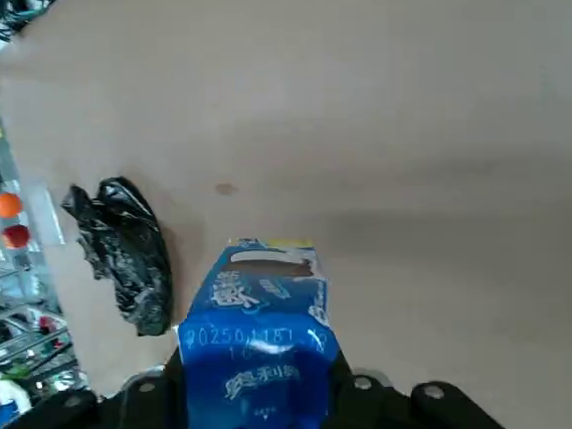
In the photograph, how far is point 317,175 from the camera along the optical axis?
0.587m

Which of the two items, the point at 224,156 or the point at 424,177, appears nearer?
the point at 424,177

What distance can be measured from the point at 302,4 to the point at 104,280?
3.148ft

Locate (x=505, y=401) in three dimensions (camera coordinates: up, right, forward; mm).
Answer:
(-242, 284, 505)

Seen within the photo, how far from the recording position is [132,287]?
1.024m

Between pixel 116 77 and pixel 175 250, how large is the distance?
397mm

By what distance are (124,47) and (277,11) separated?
0.401m

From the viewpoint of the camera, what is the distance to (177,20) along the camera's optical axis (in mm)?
677

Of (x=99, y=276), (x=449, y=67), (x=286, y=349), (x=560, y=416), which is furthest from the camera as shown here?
(x=99, y=276)

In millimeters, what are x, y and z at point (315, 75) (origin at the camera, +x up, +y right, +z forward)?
(195, 41, 544)

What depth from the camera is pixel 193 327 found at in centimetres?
12.5

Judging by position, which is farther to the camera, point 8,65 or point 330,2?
point 8,65

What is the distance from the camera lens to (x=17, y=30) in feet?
3.438

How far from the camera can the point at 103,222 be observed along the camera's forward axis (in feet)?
2.788

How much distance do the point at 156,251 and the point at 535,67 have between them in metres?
0.751

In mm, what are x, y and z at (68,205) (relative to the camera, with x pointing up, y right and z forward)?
(22, -516, 918)

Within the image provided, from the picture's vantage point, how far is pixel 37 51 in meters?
1.012

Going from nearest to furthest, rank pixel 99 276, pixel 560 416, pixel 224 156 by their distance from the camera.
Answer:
pixel 560 416, pixel 224 156, pixel 99 276

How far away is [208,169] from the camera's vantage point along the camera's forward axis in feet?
2.390

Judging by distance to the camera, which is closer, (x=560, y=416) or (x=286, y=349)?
(x=286, y=349)

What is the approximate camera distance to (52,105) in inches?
40.89

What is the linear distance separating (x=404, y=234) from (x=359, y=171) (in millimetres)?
106

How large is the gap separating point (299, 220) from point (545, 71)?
0.375 metres
